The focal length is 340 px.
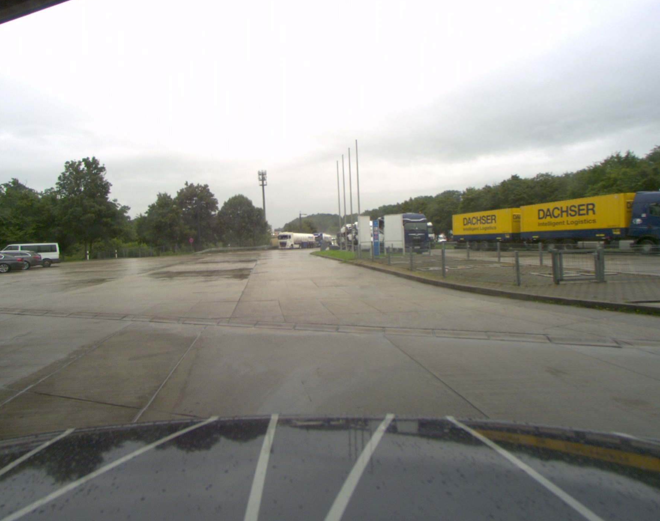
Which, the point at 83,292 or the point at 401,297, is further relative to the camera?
the point at 83,292

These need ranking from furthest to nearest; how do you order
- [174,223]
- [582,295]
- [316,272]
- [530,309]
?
[174,223] → [316,272] → [582,295] → [530,309]

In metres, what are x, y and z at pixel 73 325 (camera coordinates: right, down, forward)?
(-5.58, 1.43, 6.69)

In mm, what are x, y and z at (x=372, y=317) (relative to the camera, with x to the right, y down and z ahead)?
(812, 1184, 7428)

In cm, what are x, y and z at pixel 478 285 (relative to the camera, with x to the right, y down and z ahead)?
(421, 71, 1090)

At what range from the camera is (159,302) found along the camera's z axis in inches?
353

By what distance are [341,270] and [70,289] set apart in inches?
477

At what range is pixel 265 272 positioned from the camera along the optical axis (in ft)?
57.3

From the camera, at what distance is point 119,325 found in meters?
6.61

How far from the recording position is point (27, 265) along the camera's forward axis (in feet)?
71.8

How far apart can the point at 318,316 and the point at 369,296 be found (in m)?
2.99

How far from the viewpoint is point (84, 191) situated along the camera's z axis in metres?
37.1

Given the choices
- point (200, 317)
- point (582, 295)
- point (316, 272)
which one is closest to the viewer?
point (200, 317)

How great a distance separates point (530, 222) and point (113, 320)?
32771 mm

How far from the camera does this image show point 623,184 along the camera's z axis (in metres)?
41.8

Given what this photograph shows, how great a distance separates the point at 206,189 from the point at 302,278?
5185 cm

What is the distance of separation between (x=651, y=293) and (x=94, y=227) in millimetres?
47393

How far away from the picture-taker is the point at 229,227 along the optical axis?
6242 centimetres

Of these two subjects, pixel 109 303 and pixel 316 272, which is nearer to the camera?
pixel 109 303

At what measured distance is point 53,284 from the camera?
1357 centimetres

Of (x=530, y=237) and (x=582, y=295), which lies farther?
(x=530, y=237)

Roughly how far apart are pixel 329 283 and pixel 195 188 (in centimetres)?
5011

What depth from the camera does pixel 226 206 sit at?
210 ft
